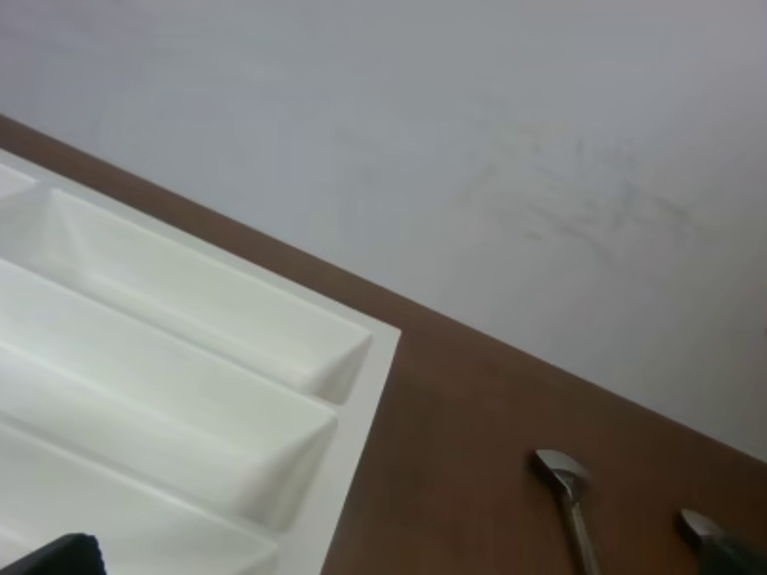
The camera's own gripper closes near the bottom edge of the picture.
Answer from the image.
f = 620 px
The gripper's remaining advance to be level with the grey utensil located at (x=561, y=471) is thirty centimetres.
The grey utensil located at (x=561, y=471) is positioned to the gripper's right.
